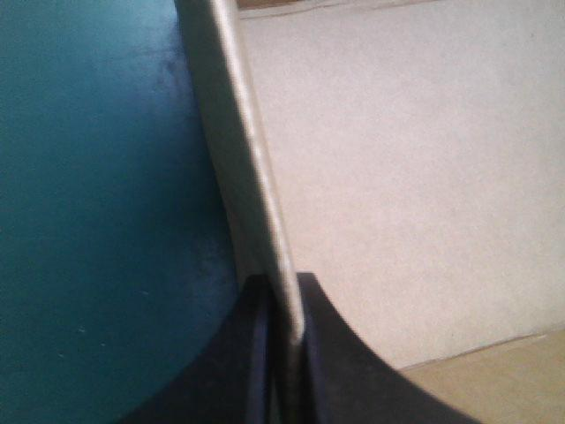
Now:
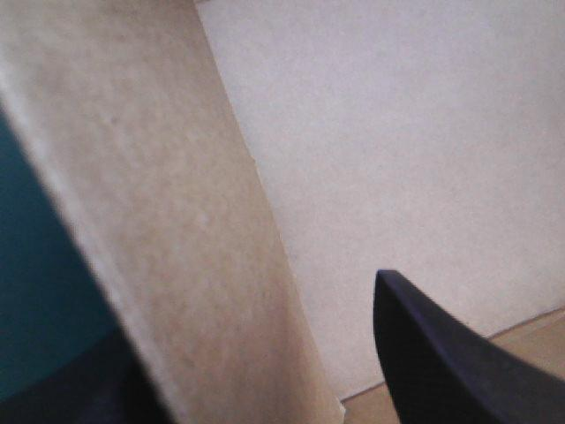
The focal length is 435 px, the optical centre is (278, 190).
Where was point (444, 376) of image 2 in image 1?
on the gripper
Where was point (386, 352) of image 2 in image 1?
on the gripper
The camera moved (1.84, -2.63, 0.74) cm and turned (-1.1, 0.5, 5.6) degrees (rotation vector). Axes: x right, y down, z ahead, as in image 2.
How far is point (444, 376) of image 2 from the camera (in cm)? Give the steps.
Same point in image 1: it moves with the camera, so can't triangulate
Estimated depth ≈ 7.4 cm
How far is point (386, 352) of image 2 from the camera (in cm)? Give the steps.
Same point in image 1: it moves with the camera, so can't triangulate
Estimated depth ≈ 10.8 cm
